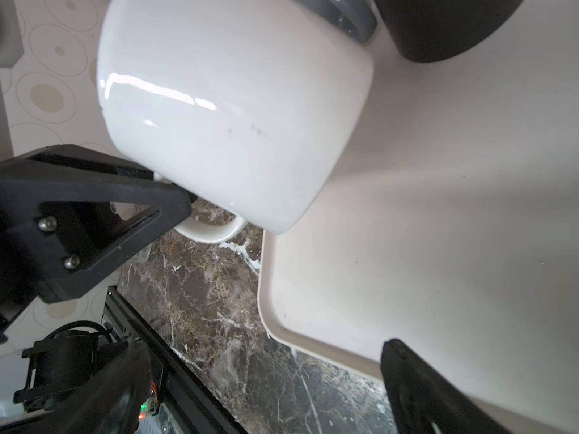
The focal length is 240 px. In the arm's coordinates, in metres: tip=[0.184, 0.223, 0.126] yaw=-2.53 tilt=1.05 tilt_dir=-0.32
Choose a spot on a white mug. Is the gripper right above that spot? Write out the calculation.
White mug: pixel (235, 85)
Going straight down, the gripper lands at: (381, 327)
Offset right in the picture ≈ 0.025 m (as if seen from straight overhead; perspective puts the point's pixel left of the landing spot)
Offset up in the picture ≈ 0.079 m
Picture right, in the arm's axes = (cos(yaw), sin(yaw)) = (cos(-2.53), sin(-2.53)) = (-0.819, -0.574)
Picture up, in the arm's axes = (-sin(yaw), cos(yaw)) = (0.574, -0.819)
Move = offset right · picture right + offset up · picture up = 0.025 · (-0.819, -0.574) + 0.079 · (0.574, -0.819) = (0.025, -0.079) m
Goal = tip + move = (0.184, 0.223) + (0.025, -0.079) = (0.209, 0.144) m
Length of the move = √(0.025² + (-0.079)²) = 0.083 m
Lined up (within 0.02 m)? 0.083 ≥ 0.02, so no
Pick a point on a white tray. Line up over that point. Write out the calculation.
White tray: pixel (449, 247)
Going straight down, the gripper lands at: (381, 327)
Offset right in the picture ≈ 0.048 m
Offset up in the picture ≈ 0.046 m
Picture right, in the arm's axes = (cos(yaw), sin(yaw)) = (cos(-2.53), sin(-2.53)) = (-0.819, -0.574)
Picture up, in the arm's axes = (-sin(yaw), cos(yaw)) = (0.574, -0.819)
Move = offset right · picture right + offset up · picture up = 0.048 · (-0.819, -0.574) + 0.046 · (0.574, -0.819) = (-0.013, -0.065) m
Goal = tip + move = (0.184, 0.223) + (-0.013, -0.065) = (0.171, 0.158) m
Length of the move = √((-0.013)² + (-0.065)²) = 0.066 m
Lined up before the move (within 0.02 m)? 0.066 ≥ 0.02, so no
